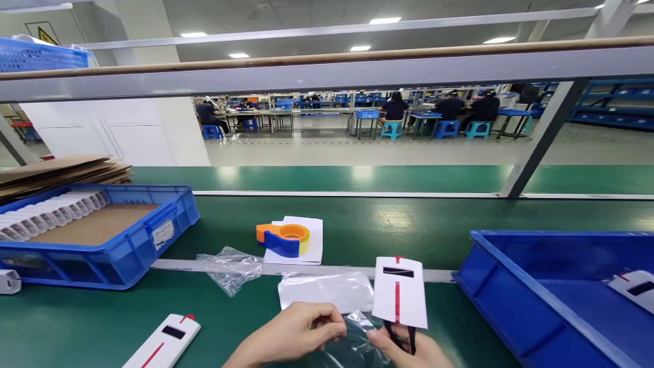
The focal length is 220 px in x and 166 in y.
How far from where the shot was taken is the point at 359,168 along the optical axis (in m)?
5.55

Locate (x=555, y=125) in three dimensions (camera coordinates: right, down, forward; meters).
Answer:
(0.718, -0.252, 0.832)

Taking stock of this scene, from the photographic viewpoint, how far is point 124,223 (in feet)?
1.93

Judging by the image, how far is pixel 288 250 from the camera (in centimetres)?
58.4

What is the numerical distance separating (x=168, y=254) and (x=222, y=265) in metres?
0.31

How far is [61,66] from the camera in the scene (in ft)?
1.34

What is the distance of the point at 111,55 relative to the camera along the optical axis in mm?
1285

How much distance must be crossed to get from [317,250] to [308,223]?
121 mm

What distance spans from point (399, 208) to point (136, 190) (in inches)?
40.01

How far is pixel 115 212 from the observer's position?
0.64 metres

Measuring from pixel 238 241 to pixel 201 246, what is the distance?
0.445 ft

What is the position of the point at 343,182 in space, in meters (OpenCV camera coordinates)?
(0.362, -0.048, 5.359)

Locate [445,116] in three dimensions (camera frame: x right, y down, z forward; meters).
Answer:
(2.419, -1.894, 4.998)

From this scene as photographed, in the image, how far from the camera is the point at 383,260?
423 millimetres

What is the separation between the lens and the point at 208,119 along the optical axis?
15.480ft

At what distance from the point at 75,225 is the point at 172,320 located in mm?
504

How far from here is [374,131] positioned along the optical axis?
5.10m

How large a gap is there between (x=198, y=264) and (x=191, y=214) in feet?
0.81
